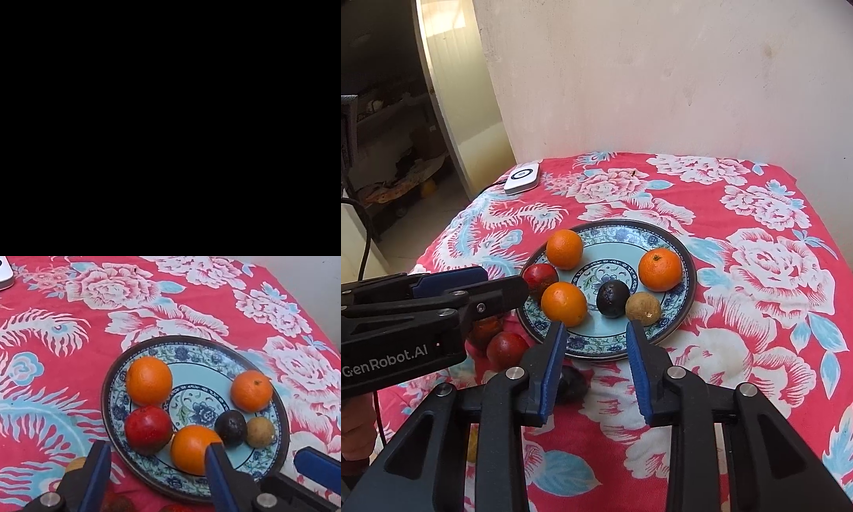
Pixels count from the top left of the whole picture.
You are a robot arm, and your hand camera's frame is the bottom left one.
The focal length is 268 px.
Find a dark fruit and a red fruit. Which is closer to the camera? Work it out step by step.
Dark fruit: at (230, 427), depth ≈ 17.6 cm
Red fruit: at (147, 429), depth ≈ 15.6 cm
Compare the depths: 15.6 < 17.6
Closer: red fruit
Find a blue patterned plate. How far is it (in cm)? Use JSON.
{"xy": [198, 486], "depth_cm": 16.1}
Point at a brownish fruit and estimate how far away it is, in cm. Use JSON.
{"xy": [260, 431], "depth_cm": 17.8}
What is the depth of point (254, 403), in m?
0.20
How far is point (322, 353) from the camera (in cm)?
31.5
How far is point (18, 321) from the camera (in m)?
0.23
